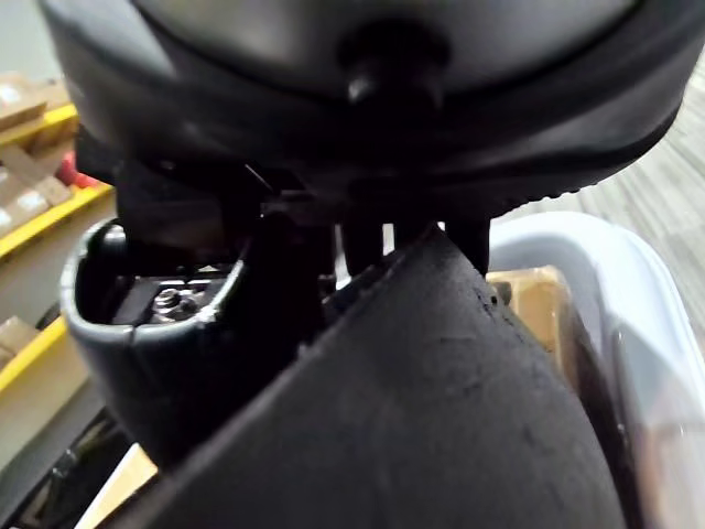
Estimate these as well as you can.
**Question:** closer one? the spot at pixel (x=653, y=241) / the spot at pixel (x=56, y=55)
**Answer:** the spot at pixel (x=56, y=55)

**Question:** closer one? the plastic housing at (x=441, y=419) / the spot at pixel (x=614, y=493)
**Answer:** the plastic housing at (x=441, y=419)

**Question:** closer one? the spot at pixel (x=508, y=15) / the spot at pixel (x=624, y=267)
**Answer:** the spot at pixel (x=508, y=15)

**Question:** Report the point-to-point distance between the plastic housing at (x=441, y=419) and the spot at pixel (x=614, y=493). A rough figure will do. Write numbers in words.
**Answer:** five centimetres

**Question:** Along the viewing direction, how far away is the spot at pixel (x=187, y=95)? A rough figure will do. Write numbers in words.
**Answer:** five centimetres

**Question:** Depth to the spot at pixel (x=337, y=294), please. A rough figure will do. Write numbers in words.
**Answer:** six centimetres

